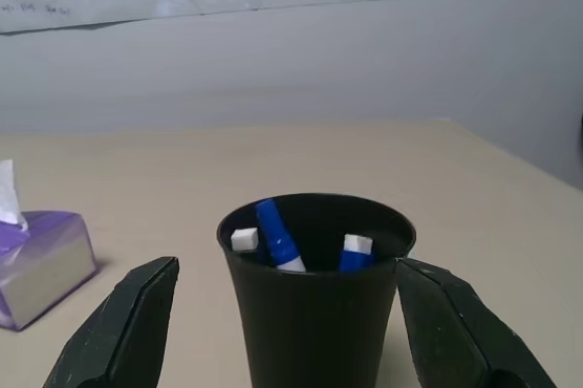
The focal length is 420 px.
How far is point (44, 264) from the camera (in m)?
0.338
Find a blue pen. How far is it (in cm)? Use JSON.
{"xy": [357, 255], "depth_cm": 20.2}
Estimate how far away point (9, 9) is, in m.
1.371
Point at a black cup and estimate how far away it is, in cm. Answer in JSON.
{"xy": [315, 324], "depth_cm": 16.1}
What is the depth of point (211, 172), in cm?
68.7
